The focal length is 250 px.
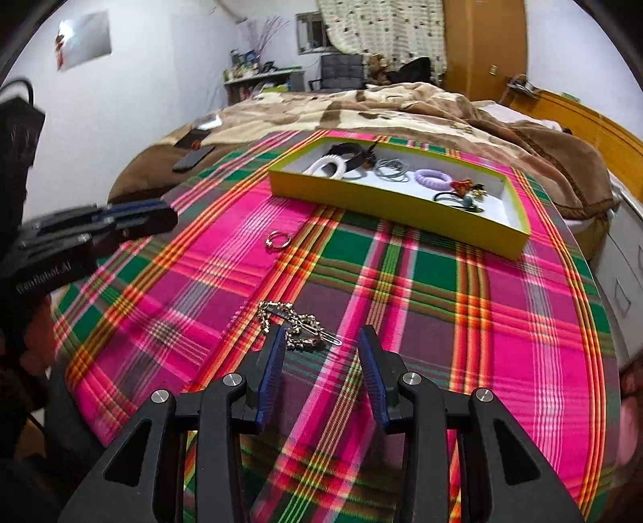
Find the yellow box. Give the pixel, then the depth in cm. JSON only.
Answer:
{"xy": [402, 207], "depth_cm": 21.4}

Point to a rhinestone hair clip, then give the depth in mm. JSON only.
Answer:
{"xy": [299, 327], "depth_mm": 156}

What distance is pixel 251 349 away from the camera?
0.480 feet

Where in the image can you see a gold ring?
[277,240]

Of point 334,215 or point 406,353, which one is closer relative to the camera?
point 406,353

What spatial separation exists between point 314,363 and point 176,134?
97.8 cm

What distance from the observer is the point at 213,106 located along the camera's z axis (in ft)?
6.01

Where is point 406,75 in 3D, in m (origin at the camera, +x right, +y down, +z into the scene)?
(0.847, -1.895, 1.740)

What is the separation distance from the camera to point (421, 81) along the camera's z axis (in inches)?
69.61

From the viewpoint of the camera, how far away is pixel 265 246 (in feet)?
0.71

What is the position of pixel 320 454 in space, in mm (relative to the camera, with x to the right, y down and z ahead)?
(0, 94, 100)

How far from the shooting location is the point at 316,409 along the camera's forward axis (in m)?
0.12

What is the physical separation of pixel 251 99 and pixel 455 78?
69.59 inches

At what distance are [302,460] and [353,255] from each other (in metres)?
0.15

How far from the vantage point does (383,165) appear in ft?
1.05

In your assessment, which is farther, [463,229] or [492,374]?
[463,229]

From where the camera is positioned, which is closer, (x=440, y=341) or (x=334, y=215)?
(x=440, y=341)

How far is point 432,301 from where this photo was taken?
0.541 feet

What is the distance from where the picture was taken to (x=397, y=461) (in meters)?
0.09

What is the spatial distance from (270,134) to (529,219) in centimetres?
51.6
